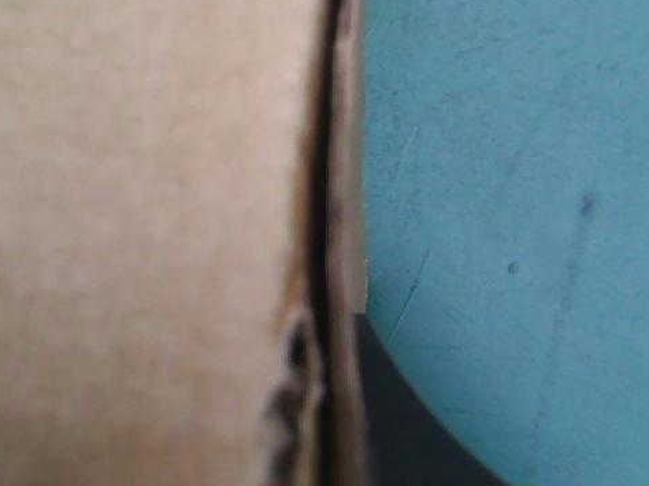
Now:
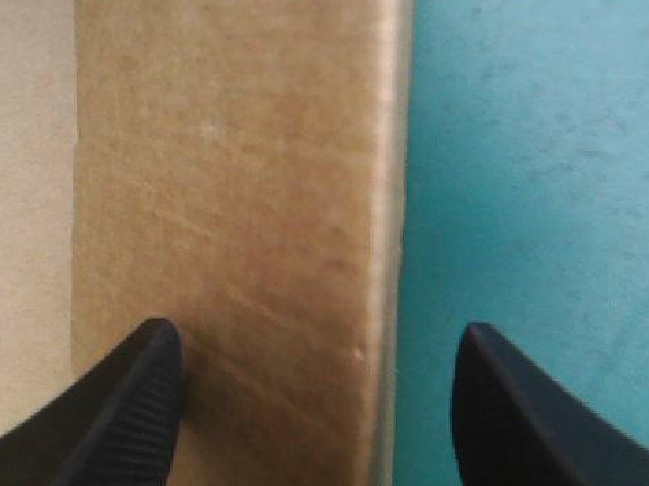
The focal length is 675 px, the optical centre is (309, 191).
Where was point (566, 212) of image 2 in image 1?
[479, 74]
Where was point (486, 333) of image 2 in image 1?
on the gripper
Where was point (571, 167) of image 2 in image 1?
[482, 47]
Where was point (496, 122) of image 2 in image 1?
[434, 23]
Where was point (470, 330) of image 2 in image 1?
on the gripper
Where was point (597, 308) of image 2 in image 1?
[502, 132]
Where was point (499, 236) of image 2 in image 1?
[436, 89]
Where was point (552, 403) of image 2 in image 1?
on the gripper
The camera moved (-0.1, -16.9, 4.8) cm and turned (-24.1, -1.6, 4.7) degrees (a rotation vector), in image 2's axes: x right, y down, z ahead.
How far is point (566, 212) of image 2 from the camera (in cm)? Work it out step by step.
In image 1: (479, 74)
Lens distortion: small
Without the rotation = (479, 74) rotated by (24.1, 1.6, -4.7) degrees = (509, -284)
Disparity in y = -284 - 212 = -496 px
Pixels from centre = -284 - 191 = -475 px
Depth = (focal length × move down - pixels from centre × move ahead) / disparity = (675 × (-16.9) - (-475) × 4.8) / (-496) = (-11407.5 - (-2280)) / (-496) = -9127.5 / (-496) = 18.4 cm
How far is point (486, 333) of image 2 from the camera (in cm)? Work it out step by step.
In image 1: it moves with the camera, so can't triangulate
Estimated depth ≈ 11.3 cm
